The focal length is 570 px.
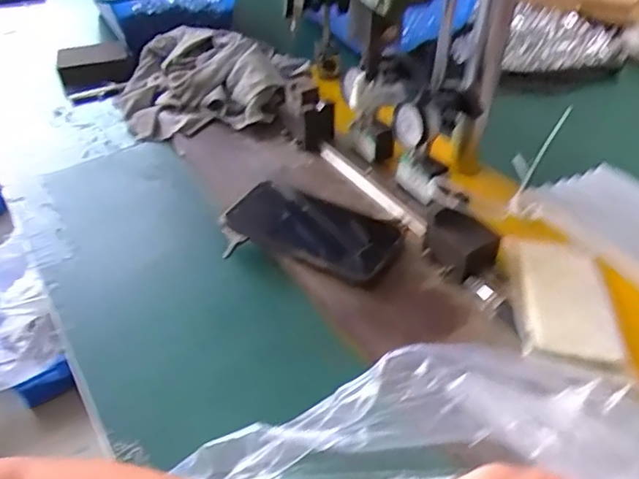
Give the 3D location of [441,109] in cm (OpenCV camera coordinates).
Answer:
(10.2, -10.8, 47.8)

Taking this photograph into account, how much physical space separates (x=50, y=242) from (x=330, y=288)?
30.5 centimetres

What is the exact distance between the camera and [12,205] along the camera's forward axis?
613 millimetres

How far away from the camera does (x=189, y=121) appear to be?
68.8cm

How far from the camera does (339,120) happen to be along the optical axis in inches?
27.07

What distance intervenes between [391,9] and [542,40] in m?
0.51

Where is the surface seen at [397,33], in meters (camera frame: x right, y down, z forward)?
(0.060, -0.159, 0.443)

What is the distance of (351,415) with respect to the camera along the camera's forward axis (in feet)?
1.14

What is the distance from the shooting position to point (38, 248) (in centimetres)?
57.8

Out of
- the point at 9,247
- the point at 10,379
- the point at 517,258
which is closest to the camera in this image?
the point at 517,258

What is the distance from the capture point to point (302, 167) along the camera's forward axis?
61.3 centimetres

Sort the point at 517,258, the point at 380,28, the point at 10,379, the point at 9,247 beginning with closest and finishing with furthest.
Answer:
the point at 380,28
the point at 517,258
the point at 10,379
the point at 9,247

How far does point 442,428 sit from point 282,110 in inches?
16.40

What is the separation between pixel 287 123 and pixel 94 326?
300mm

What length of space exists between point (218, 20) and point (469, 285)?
634mm

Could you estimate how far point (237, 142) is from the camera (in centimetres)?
65.7

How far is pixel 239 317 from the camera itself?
0.60 meters

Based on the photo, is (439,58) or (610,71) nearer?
(439,58)

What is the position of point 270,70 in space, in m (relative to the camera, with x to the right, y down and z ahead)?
(-0.056, -0.193, 0.653)

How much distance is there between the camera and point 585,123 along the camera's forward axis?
28.58 inches

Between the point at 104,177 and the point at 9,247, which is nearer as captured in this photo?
the point at 104,177

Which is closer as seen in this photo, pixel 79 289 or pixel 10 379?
pixel 79 289

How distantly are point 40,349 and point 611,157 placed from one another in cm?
116.7
